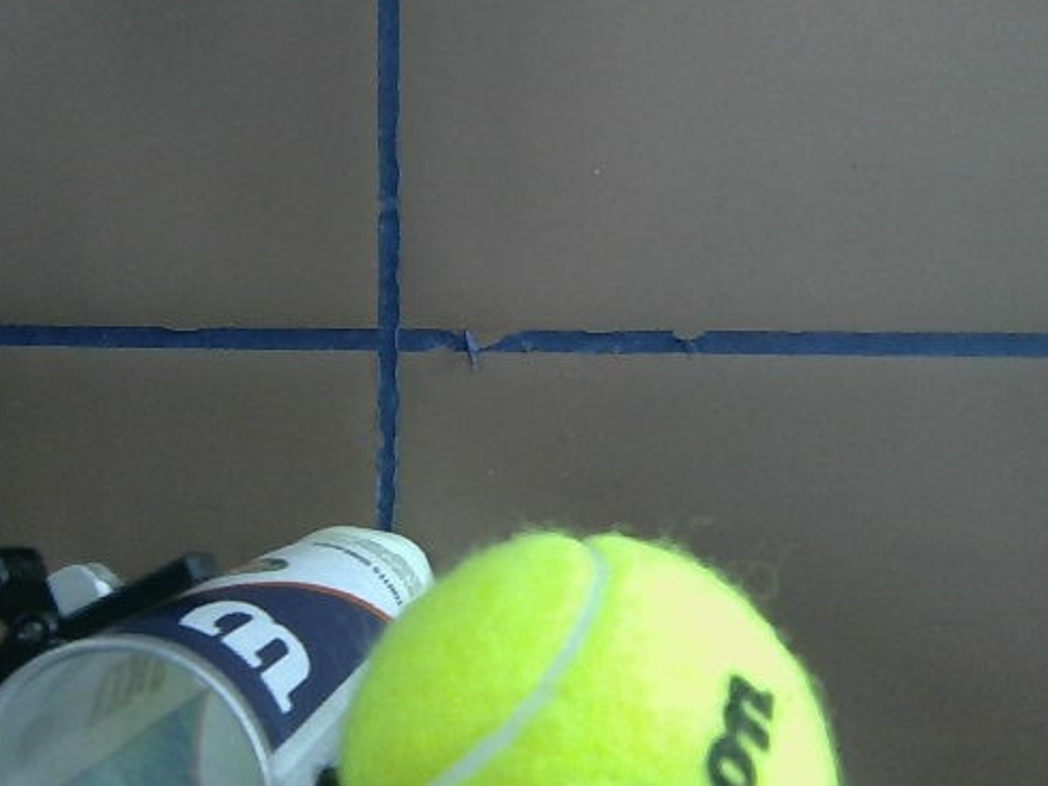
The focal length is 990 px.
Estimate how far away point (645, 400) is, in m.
0.427
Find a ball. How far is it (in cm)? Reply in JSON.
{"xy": [595, 664], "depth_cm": 13.1}
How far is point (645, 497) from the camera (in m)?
0.424
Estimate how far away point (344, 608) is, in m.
0.309
